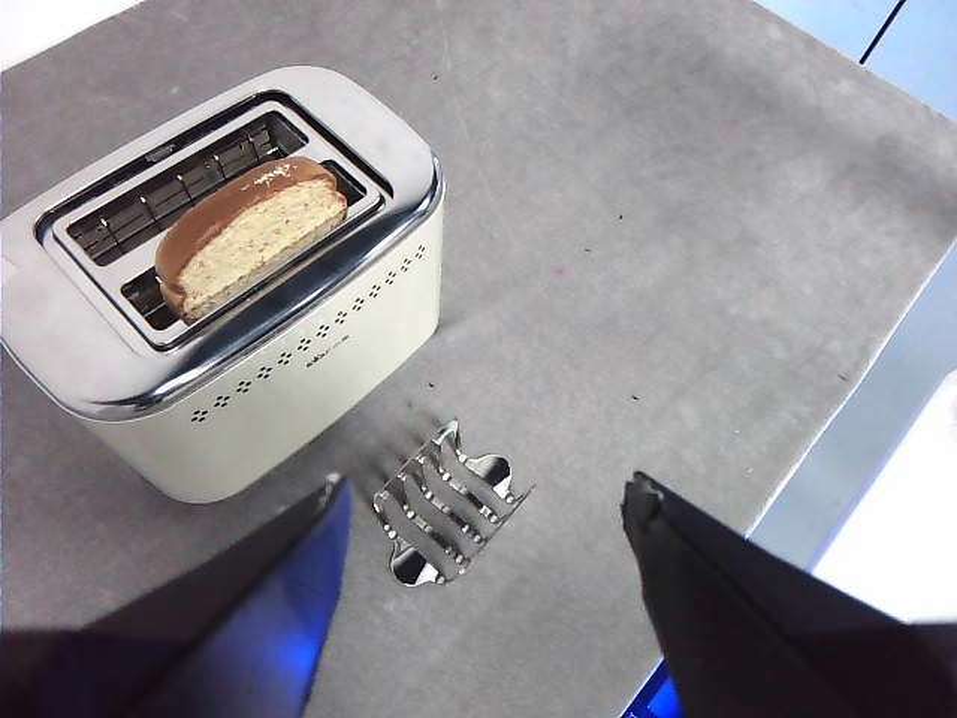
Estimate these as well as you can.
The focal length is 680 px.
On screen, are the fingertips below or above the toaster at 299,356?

below

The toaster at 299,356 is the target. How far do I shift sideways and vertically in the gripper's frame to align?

110 mm left / 65 mm down

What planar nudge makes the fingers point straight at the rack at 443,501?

35 mm left / 204 mm down

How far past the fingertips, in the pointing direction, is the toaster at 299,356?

256 mm

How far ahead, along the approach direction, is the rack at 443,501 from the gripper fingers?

321 mm

